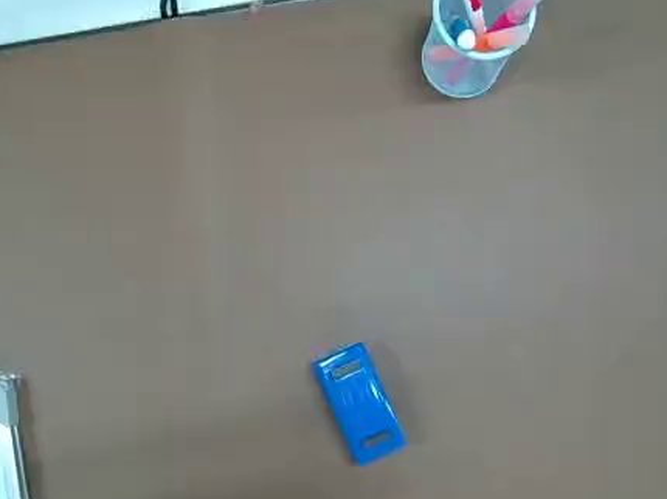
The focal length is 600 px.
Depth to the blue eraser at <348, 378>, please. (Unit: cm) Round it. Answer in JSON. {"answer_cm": 56}
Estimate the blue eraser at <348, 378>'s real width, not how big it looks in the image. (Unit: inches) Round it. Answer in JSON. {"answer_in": 2}
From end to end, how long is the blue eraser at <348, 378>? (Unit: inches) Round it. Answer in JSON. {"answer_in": 4}
